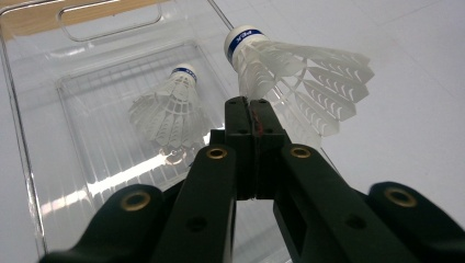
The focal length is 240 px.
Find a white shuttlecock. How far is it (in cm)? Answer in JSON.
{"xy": [167, 113], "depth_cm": 22.4}
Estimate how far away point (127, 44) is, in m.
0.268
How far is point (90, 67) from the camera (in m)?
0.249
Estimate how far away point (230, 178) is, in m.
0.067
